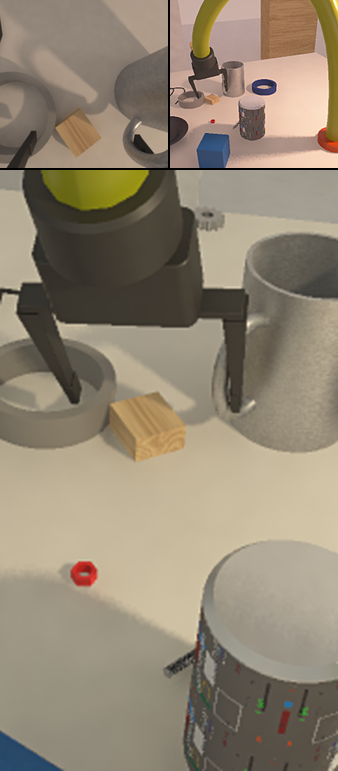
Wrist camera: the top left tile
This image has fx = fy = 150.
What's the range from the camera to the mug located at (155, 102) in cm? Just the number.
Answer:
11.9
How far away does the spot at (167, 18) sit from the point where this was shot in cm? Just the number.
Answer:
22.2
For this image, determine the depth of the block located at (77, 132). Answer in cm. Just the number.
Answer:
16.6
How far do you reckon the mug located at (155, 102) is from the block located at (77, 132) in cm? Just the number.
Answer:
8.7
